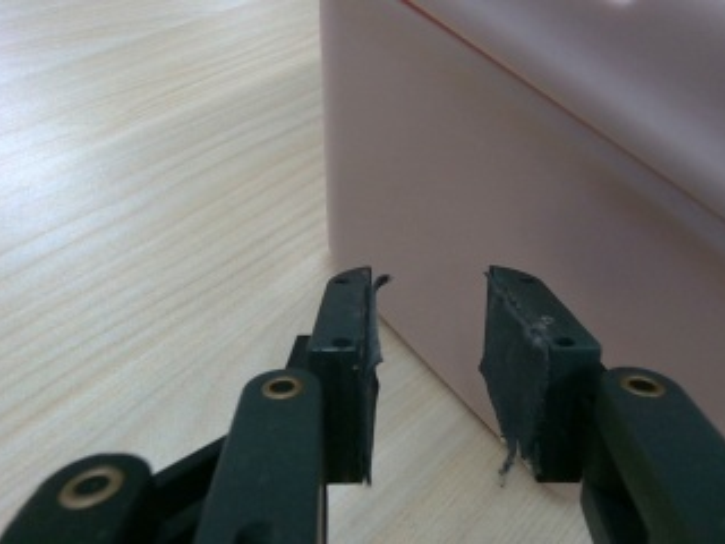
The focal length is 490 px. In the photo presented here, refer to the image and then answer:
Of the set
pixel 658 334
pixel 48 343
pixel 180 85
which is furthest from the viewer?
pixel 180 85

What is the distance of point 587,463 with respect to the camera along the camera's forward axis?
0.232 feet

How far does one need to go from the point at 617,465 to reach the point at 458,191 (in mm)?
74

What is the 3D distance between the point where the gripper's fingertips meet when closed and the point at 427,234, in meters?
0.033

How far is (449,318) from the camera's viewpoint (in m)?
0.155

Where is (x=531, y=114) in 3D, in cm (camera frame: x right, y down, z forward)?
(3.1, -2.9, 8.9)

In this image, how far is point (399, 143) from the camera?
0.127 m

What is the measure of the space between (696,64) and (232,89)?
25.5 centimetres

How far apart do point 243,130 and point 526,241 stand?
202 mm

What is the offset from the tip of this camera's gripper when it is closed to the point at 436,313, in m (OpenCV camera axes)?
(0.008, 0.006, 0.048)

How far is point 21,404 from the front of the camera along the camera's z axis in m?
0.175

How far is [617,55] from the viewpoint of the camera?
0.070 metres

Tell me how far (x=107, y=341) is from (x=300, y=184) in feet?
0.351

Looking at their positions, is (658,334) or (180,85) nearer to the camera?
(658,334)

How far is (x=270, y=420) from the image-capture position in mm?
65

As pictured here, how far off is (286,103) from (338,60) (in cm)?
15.3

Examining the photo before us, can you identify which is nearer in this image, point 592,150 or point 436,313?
point 592,150

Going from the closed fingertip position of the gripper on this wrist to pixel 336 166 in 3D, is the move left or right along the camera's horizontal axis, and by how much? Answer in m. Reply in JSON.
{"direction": "left", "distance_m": 0.025}

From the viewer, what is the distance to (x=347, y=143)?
0.148 meters

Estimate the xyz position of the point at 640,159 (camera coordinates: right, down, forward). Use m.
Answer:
(0.045, -0.018, 0.077)

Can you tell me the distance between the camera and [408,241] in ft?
0.493

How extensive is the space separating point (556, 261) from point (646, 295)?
0.79 inches

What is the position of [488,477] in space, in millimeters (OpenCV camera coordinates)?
(44, 71, 167)

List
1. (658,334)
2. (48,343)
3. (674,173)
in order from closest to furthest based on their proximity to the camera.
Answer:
(674,173) → (658,334) → (48,343)

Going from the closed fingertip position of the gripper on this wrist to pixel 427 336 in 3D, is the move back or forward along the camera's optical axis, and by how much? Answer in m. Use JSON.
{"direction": "forward", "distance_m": 0.062}

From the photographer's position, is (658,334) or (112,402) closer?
(658,334)

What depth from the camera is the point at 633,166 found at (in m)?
0.079
